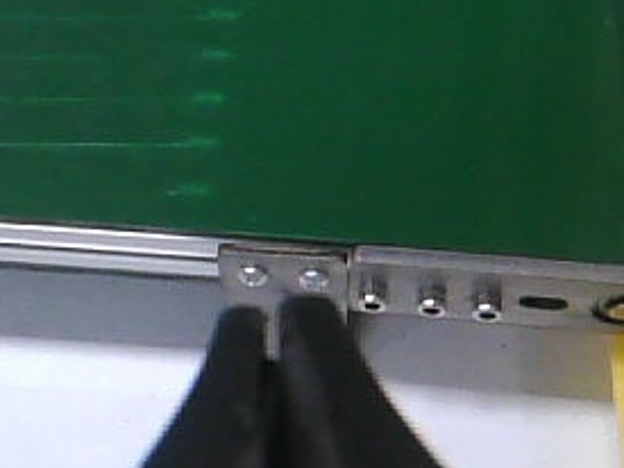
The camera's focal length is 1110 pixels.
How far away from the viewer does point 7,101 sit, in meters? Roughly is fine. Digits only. 0.30
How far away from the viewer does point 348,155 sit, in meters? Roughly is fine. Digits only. 0.29
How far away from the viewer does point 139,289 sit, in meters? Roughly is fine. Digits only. 0.36
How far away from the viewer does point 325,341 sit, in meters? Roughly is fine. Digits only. 0.11
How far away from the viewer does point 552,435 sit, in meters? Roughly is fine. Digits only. 0.33
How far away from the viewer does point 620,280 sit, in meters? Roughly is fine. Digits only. 0.28
